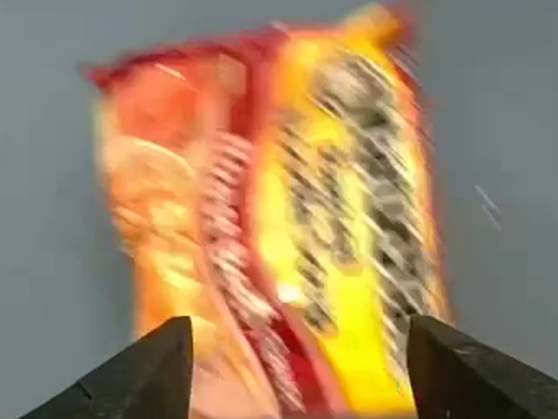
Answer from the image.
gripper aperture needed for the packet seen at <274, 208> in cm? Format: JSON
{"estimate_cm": 9.3}
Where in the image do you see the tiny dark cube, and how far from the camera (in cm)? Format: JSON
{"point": null, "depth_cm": null}
